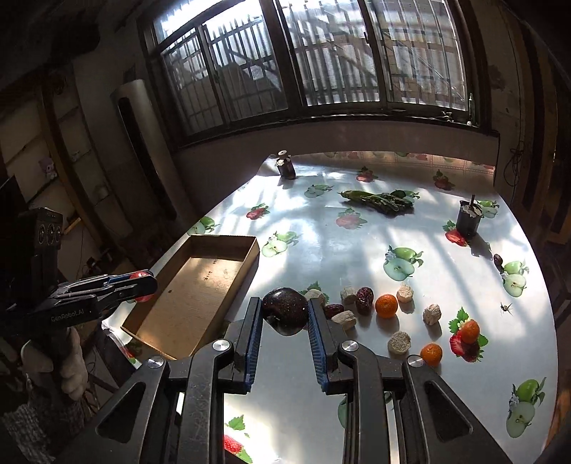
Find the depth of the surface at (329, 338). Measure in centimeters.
Around 8.3 cm

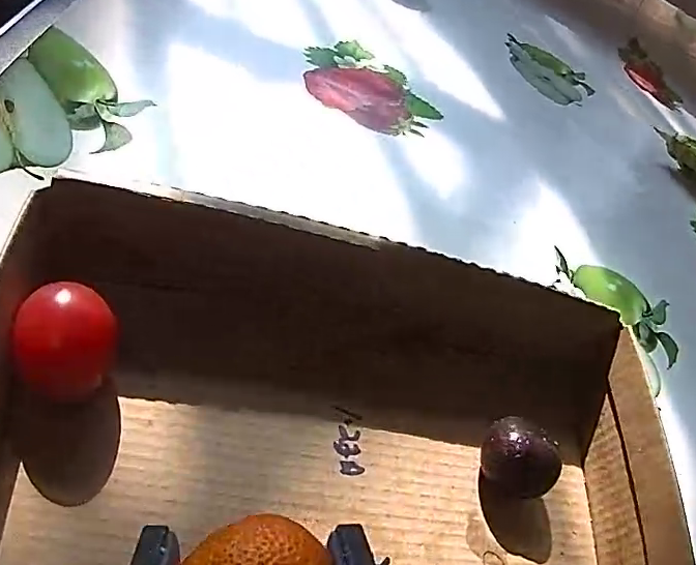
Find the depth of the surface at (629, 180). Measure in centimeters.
Around 38.3 cm

